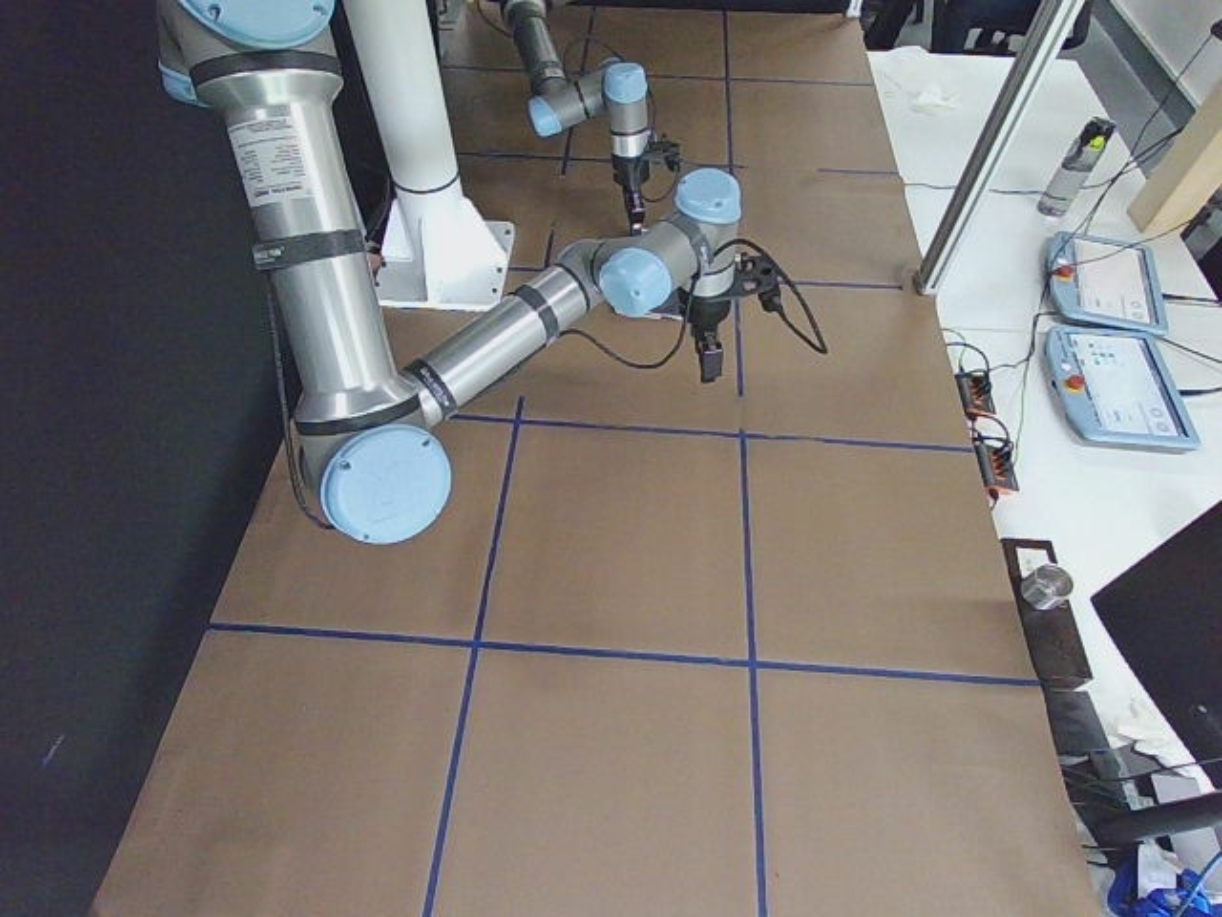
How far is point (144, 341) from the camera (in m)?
0.964
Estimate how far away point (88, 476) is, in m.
0.882
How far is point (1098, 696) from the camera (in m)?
1.071
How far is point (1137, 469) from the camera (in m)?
1.321
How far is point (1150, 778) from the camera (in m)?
0.994
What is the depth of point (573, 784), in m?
0.917
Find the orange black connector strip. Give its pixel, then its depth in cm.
(995, 463), 128.4 cm
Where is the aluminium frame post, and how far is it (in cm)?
(1051, 37), 102.0 cm
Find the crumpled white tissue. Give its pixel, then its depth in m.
(932, 100), 2.036 m
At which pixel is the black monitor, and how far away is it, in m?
(1163, 610), 0.886 m
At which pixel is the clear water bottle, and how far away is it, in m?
(1075, 165), 1.680 m
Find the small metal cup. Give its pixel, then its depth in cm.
(1043, 587), 108.6 cm
